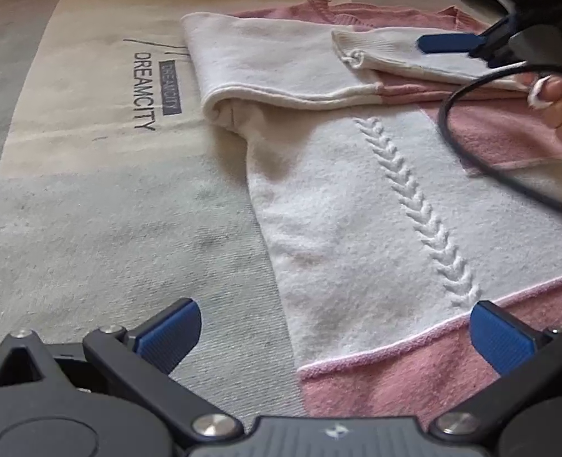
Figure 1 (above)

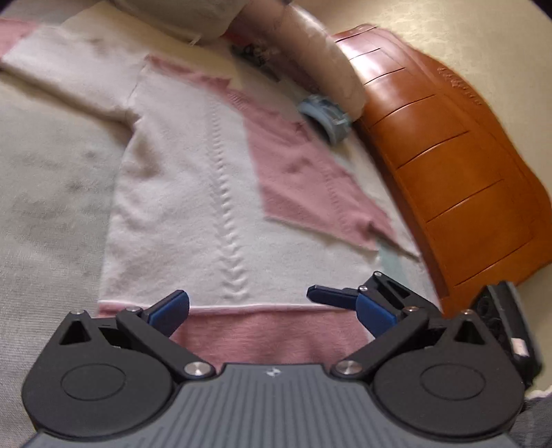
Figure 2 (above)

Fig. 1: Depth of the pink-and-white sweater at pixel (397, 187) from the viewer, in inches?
9.9 inches.
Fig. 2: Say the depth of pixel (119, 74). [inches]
8.1 inches.
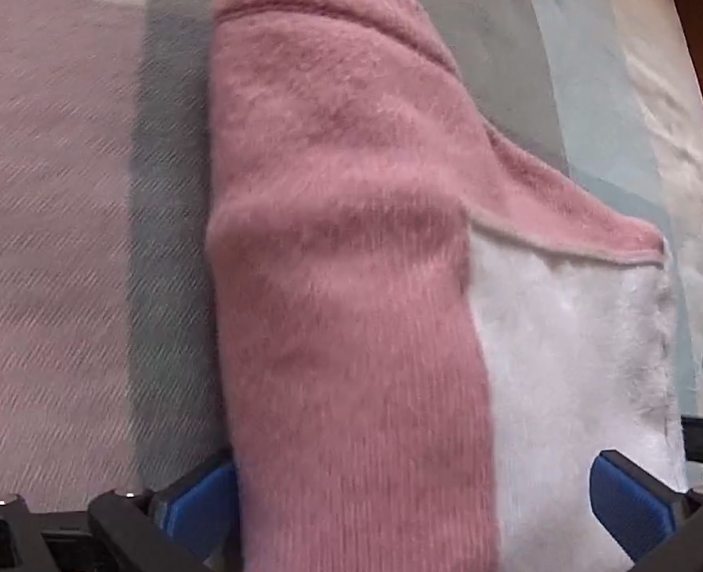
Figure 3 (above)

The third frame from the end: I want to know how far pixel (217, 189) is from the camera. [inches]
9.4 inches.
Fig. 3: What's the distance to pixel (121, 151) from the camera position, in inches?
5.6 inches.
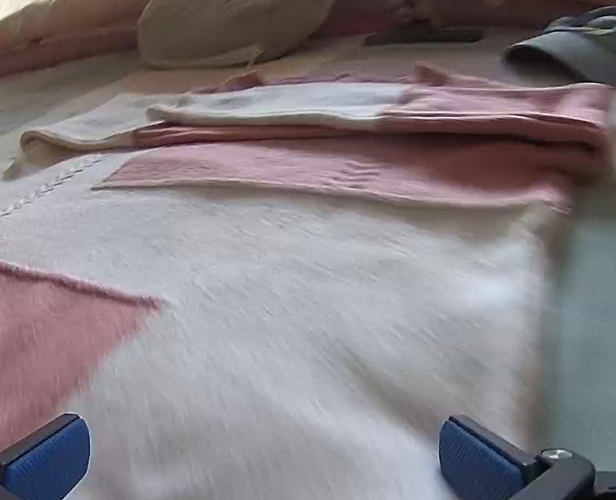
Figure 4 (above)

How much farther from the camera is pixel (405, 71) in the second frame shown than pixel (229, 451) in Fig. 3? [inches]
34.2 inches.
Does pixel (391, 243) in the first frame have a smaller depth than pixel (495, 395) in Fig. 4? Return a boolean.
False
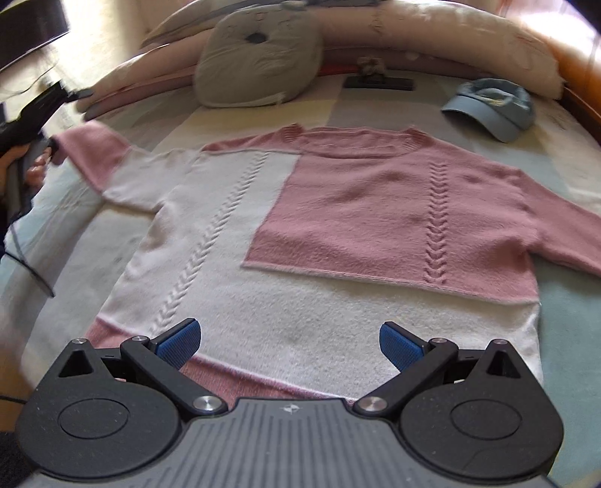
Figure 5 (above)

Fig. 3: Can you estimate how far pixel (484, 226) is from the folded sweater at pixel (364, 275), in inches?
2.0 inches.
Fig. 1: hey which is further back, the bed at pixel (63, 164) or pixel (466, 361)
The bed at pixel (63, 164).
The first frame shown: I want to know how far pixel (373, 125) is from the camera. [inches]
11.3 inches.
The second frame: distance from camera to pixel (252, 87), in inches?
18.1 inches.
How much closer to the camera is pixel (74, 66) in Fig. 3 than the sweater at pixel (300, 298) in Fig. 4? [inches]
2.9 inches.
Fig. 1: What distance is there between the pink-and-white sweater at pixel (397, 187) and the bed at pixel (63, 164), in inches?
8.3 inches.
